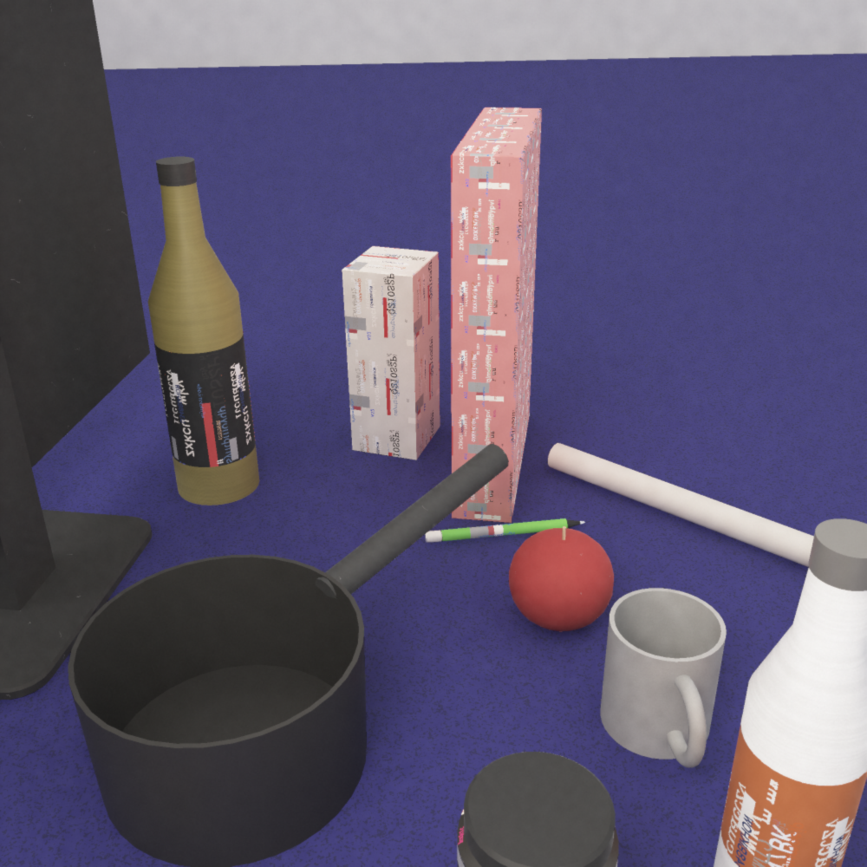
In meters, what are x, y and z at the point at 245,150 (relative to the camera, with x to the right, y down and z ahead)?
(-0.445, -0.671, 2.257)

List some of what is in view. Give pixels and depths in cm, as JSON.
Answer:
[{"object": "bottle", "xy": [805, 721], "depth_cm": 42.7}, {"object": "pot", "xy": [236, 681], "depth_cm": 65.9}]

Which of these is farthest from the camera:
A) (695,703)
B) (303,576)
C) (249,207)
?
(249,207)

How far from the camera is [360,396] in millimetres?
924

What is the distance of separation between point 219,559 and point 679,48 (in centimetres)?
364.9

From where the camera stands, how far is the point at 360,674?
555 millimetres

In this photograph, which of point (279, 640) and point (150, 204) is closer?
point (279, 640)

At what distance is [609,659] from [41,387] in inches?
19.78

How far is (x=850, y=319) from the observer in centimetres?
125.8

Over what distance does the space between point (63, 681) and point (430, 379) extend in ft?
1.443

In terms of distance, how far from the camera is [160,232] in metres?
1.651

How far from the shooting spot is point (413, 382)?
0.898 m

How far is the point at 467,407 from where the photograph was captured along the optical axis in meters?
0.791

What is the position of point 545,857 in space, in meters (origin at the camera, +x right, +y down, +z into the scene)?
(0.048, 0.180, 0.405)

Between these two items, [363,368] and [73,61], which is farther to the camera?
[363,368]

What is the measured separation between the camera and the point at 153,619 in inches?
24.64

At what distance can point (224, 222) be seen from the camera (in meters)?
1.705

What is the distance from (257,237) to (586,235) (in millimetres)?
558
